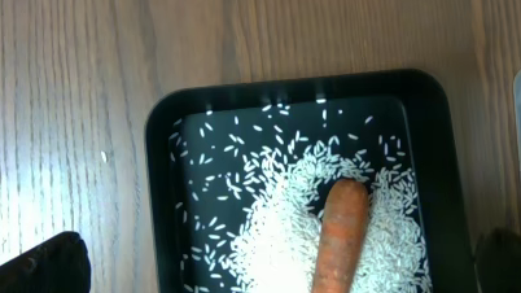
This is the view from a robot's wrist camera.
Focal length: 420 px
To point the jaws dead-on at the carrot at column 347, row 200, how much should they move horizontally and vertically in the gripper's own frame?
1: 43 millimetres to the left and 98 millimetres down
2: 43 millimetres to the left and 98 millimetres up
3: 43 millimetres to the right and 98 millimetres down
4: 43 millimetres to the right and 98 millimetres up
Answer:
3
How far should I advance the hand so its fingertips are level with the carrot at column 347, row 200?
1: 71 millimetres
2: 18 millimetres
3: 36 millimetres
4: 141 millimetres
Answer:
4
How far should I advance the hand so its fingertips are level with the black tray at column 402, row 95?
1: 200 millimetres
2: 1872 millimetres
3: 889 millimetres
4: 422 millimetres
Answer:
1
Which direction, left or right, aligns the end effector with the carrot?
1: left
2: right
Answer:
2
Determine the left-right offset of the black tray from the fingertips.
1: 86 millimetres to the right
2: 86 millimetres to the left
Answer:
1
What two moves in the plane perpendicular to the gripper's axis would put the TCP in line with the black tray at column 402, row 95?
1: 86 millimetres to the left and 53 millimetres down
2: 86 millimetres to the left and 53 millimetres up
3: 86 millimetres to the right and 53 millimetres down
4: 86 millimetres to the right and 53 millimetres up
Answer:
3
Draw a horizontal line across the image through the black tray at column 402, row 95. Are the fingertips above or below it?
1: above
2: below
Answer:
2
